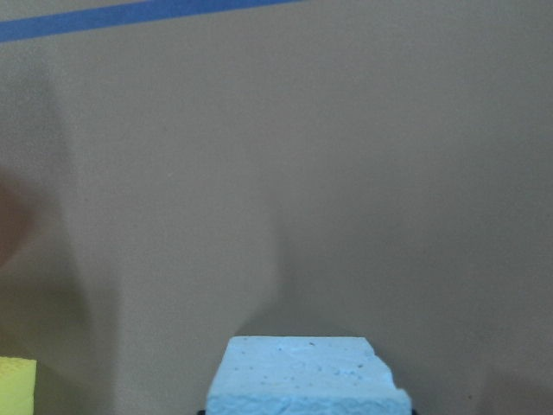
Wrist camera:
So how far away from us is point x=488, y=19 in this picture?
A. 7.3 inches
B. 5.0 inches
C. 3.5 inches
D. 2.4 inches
A

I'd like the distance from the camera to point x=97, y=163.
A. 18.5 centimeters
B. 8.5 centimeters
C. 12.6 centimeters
A

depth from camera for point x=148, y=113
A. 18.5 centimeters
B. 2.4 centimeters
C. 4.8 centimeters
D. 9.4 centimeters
A

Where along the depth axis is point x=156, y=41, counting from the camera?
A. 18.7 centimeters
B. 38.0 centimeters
A

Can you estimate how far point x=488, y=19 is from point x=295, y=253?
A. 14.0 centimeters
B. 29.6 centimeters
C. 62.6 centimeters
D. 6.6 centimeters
A

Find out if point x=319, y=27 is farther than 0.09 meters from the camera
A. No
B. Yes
B

